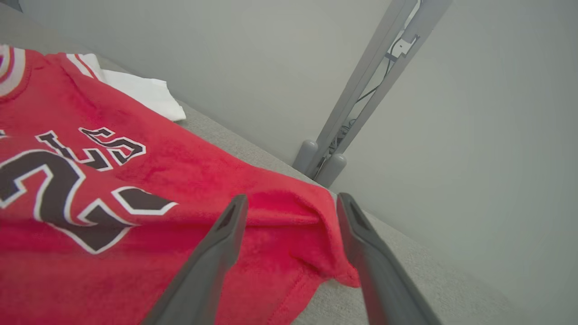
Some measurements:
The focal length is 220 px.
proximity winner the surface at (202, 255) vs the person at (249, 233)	not in view
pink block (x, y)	no pink block in this image
3D distance between the surface at (499, 247) and the surface at (502, 47)	0.442 metres
can see the garment	yes
the surface at (80, 31) camera distance	0.579 metres
